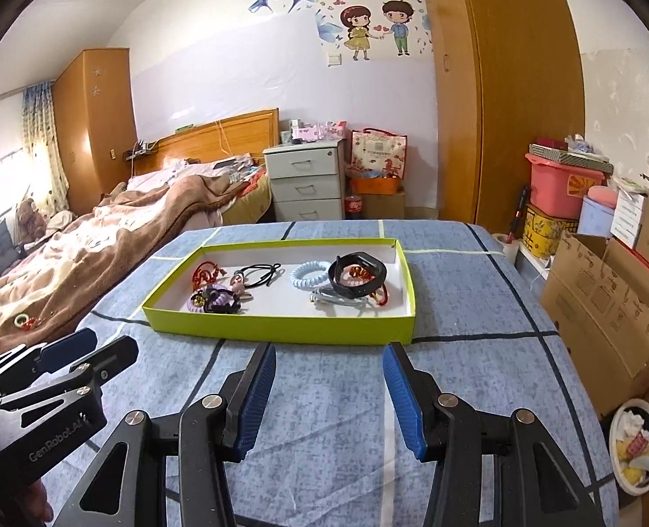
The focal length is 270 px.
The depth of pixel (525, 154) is 79 centimeters.
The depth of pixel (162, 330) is 25 centimeters.
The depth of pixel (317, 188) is 141 centimeters.
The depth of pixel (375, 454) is 14 centimeters.
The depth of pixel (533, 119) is 71 centimeters.
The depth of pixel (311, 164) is 134 centimeters.
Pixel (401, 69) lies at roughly 138 centimeters from the camera.
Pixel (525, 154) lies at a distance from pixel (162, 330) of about 121 centimeters.
